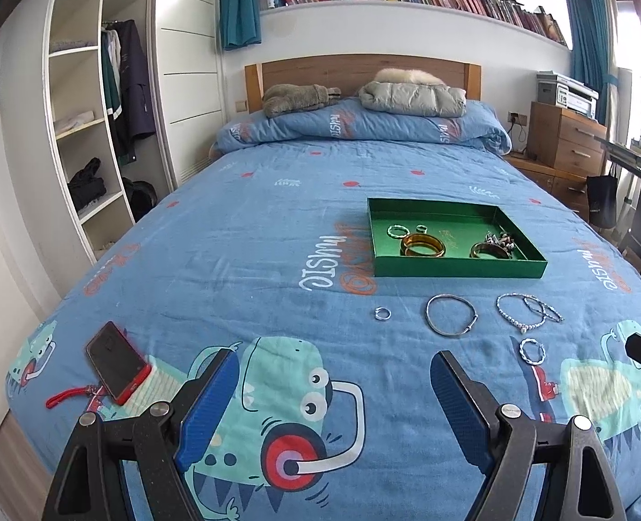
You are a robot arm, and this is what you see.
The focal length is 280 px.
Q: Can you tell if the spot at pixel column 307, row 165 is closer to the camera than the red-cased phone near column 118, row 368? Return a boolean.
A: false
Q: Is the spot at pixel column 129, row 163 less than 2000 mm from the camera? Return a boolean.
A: true
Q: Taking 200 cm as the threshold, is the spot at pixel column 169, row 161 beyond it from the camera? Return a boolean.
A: false
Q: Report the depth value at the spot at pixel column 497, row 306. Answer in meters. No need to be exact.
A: About 0.32 m.
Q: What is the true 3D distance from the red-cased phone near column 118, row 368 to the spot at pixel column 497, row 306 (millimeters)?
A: 533 mm or so.
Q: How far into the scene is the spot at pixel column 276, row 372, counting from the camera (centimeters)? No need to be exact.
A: 29 cm.
